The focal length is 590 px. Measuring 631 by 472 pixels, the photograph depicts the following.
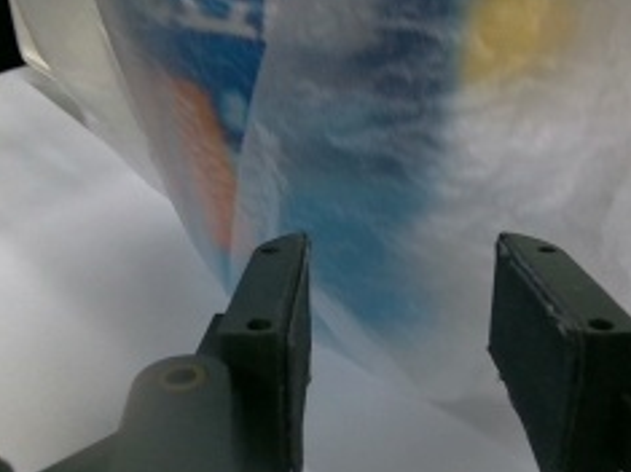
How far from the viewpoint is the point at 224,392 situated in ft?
0.219

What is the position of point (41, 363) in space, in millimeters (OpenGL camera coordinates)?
(-124, -58, -272)

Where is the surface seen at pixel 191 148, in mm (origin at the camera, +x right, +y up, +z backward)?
(-45, 32, -221)

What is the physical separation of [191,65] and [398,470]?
0.156 m

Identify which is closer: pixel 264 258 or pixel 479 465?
pixel 264 258

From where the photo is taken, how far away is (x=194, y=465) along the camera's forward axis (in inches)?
2.19

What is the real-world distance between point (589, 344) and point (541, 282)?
1.6 centimetres

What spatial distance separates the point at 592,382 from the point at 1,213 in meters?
0.390

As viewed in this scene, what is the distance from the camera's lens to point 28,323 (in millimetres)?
295

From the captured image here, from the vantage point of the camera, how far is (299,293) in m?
0.088

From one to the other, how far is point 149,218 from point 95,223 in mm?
33

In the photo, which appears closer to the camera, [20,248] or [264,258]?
[264,258]

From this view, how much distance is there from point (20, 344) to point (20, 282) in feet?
0.163

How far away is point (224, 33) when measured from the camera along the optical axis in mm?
192

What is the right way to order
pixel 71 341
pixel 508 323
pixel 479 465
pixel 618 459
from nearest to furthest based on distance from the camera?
pixel 618 459
pixel 508 323
pixel 479 465
pixel 71 341

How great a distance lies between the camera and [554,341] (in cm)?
7.4

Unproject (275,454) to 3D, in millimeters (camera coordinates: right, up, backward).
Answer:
(-5, -29, -77)

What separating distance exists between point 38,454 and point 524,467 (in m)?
0.183

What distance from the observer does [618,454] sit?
7.1cm

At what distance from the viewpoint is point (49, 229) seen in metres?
0.357

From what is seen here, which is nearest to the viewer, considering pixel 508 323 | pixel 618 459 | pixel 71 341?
pixel 618 459

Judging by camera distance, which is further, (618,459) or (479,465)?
(479,465)

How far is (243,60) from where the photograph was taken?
19.1 cm
